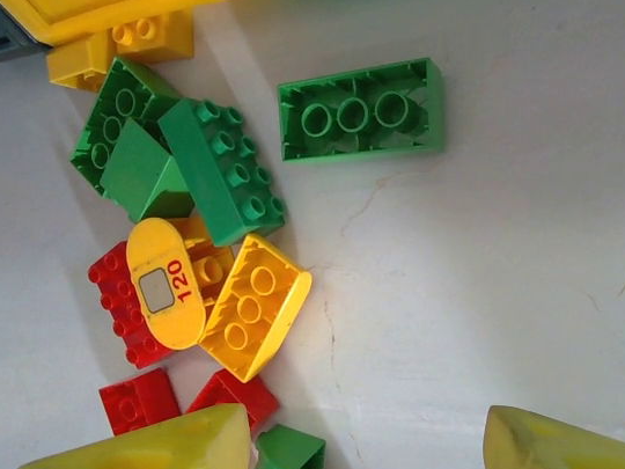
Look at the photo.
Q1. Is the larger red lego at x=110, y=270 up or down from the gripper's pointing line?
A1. Move down.

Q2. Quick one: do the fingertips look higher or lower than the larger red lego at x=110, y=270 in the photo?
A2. The fingertips are lower in the photo.

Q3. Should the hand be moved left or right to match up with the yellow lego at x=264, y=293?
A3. Should be left.

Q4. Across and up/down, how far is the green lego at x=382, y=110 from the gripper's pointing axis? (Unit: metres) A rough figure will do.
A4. To line the gripper up with the green lego at x=382, y=110 in its own frame, it should move 0.01 m right and 0.05 m up.

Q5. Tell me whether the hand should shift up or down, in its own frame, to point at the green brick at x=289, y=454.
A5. To aim directly at the green brick at x=289, y=454, the end effector must shift, in its own frame, down.

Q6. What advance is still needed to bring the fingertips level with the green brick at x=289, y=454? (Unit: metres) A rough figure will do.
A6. The green brick at x=289, y=454: 0.08 m.

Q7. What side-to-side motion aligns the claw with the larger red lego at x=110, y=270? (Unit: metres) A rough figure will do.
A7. Maybe 0.13 m left.

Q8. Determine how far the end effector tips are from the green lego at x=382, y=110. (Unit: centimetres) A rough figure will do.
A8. Around 12 cm, I'd say.

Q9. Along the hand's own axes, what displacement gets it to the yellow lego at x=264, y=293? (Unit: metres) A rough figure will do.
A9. It's 0.05 m left, 0.03 m down and 0.11 m forward in the gripper's frame.

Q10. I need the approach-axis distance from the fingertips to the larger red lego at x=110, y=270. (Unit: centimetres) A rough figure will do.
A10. Close to 14 cm.

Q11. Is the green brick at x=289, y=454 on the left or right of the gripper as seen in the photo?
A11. Left, as far as I can tell.

